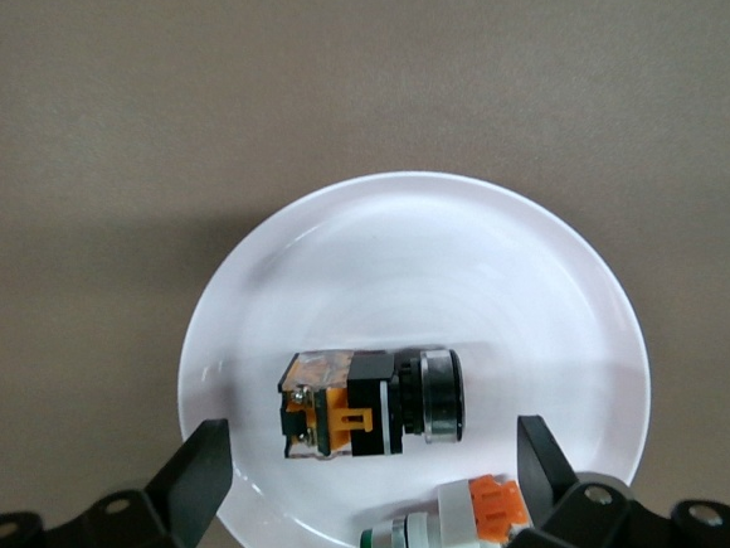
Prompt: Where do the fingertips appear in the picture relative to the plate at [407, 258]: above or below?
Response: The fingertips appear below the plate at [407, 258] in the picture.

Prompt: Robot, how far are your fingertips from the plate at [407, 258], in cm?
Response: About 6.6 centimetres from the plate at [407, 258].

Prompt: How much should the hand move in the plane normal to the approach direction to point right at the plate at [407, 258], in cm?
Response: You'd move 1.2 centimetres right and 5.2 centimetres up.

